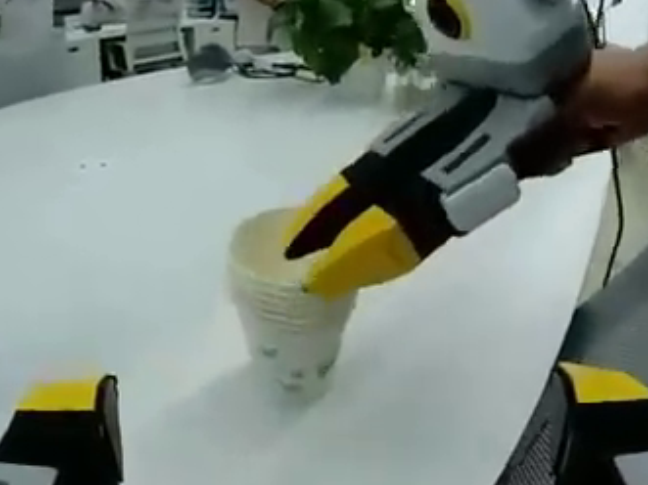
the camera and the potted plant seen at (351, 18) more than 60 in apart? (Y/N) Answer: N
Can you tell me whether the white table seen at (47, 243) or pixel (235, 339) is closer to the camera? Answer: Pixel (235, 339)
What's the camera depth reading for pixel (251, 4)? Answer: 60.0 in
Which of pixel (331, 364) or pixel (588, 231) is the shorter distance from the camera? Answer: Pixel (331, 364)
Work out whether pixel (202, 4) or pixel (161, 32) is the more distant one. Answer: Pixel (202, 4)
So how far away from us is pixel (73, 2) in this picture? Answer: 146.2 in
